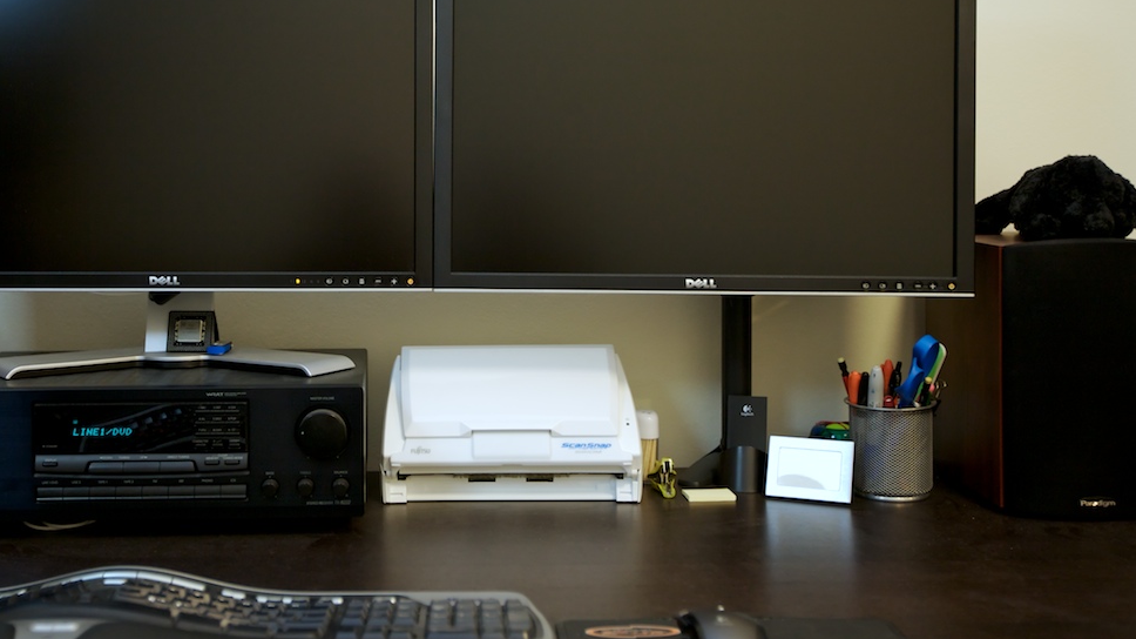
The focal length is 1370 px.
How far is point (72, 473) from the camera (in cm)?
131.9
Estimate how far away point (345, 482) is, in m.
1.32
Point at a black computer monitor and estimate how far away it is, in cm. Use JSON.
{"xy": [160, 115], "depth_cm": 138.9}
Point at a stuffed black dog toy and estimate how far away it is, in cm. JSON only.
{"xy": [1067, 202], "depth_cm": 138.3}
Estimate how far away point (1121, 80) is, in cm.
160.6
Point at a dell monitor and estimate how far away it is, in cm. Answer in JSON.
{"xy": [704, 121], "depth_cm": 140.5}
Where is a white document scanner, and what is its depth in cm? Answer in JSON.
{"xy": [511, 426], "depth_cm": 140.2}
